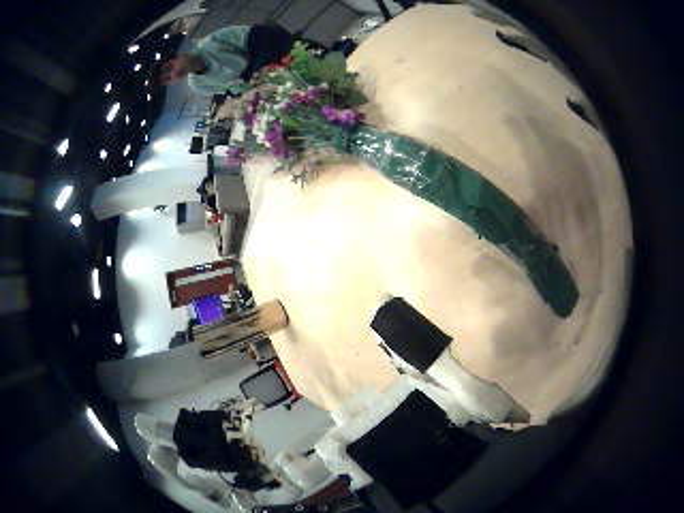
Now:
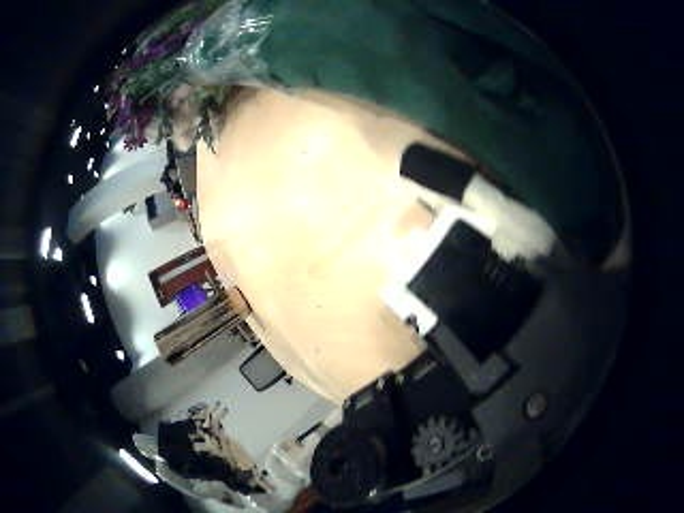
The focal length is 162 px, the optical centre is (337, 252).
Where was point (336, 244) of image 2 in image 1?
[399, 275]
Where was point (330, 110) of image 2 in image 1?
[407, 210]
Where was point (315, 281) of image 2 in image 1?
[377, 297]
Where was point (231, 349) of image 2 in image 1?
[235, 366]
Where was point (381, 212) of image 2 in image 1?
[425, 262]
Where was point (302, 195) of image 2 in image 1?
[382, 247]
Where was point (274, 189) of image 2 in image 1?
[361, 239]
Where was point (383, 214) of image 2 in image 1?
[426, 263]
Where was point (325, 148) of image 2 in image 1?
[402, 228]
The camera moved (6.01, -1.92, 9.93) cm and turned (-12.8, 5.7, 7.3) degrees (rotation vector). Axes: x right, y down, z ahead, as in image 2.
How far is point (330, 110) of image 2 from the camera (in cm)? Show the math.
Match in image 1: (407, 210)
Lens distortion: too large to triangulate
Depth by eye ≈ 7.1 cm
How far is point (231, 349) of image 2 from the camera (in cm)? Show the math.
Match in image 1: (235, 366)
Lens distortion: too large to triangulate
Depth by eye ≈ 196.6 cm
